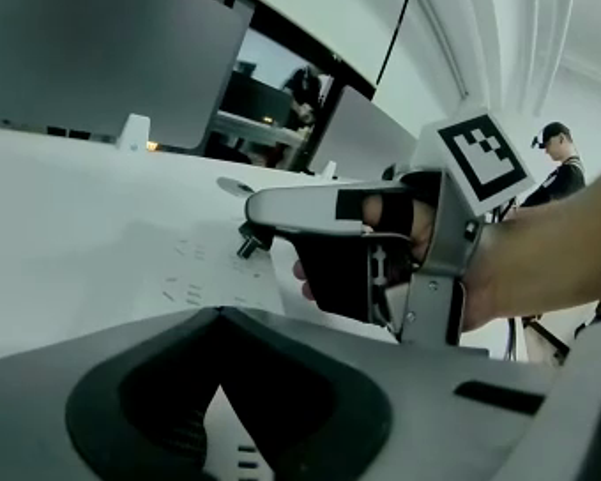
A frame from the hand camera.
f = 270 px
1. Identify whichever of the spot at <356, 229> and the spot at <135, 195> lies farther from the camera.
the spot at <135, 195>
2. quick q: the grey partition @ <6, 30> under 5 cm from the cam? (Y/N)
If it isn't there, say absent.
N
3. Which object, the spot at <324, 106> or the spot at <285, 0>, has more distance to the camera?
the spot at <324, 106>
